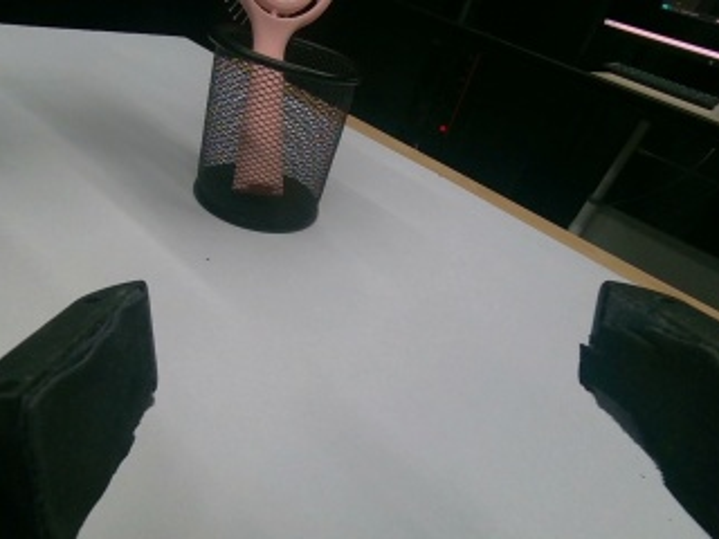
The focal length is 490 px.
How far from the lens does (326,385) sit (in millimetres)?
209

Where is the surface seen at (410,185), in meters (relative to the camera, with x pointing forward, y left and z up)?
(0.442, -0.045, 0.076)

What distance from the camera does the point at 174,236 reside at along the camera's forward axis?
0.26 meters

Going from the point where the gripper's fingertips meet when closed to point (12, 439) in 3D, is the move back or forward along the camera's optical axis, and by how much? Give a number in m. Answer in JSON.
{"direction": "back", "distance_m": 0.061}

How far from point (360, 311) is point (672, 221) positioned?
161.0 cm

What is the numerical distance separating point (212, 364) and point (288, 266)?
0.09 metres

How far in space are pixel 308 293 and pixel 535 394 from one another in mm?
125

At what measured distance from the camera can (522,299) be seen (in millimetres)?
327

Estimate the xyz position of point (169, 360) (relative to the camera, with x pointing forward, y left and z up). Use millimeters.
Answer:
(191, 76, -36)

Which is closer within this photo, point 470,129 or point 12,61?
point 12,61

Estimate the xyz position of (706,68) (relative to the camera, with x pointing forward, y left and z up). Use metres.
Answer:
(1.325, -0.904, 0.526)

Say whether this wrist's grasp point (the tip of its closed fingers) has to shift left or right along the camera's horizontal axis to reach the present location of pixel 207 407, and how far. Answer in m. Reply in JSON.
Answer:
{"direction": "left", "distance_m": 0.058}

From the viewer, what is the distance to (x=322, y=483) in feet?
0.56

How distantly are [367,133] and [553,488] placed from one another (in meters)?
0.44

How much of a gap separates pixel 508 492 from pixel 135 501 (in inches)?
5.35

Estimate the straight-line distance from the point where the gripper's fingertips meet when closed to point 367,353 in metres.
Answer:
0.12

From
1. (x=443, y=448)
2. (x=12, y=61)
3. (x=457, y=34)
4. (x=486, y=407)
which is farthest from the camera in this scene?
(x=457, y=34)

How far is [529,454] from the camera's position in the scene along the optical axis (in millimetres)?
213

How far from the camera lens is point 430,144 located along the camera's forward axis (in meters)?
1.91

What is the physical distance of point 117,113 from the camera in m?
0.37

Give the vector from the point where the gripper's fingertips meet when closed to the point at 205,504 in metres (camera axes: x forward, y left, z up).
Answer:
(0.037, 0.050, -0.067)

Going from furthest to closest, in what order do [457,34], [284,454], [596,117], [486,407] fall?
[596,117] > [457,34] > [486,407] > [284,454]

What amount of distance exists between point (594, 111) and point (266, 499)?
1.70 m

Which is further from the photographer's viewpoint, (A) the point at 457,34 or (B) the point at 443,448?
(A) the point at 457,34

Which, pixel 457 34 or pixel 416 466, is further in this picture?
pixel 457 34

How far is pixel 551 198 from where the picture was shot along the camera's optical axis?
5.558ft

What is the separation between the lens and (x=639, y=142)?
4.912ft
